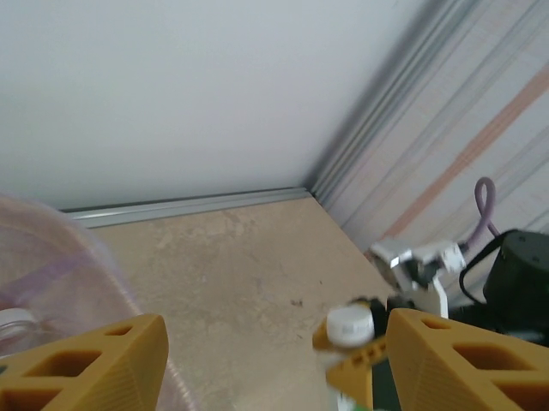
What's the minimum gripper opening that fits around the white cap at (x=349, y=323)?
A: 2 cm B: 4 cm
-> B
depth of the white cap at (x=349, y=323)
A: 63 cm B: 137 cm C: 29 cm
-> C
